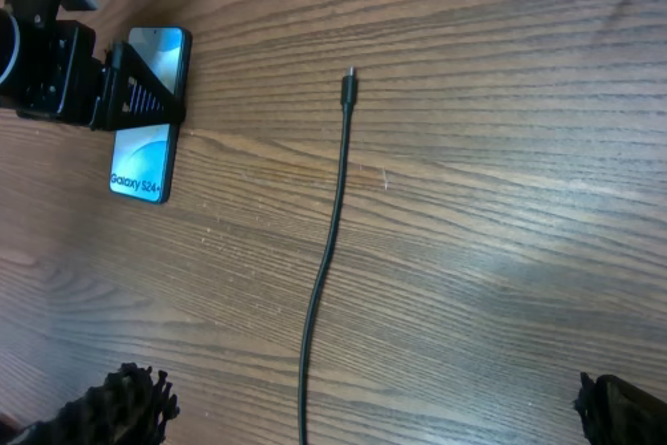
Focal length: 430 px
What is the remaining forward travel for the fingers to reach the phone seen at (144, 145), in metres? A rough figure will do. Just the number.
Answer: 0.31
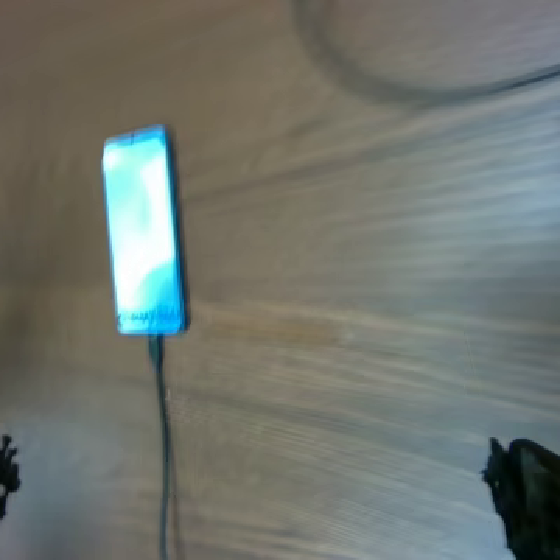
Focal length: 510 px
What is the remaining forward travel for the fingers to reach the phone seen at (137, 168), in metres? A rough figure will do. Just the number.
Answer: 0.33
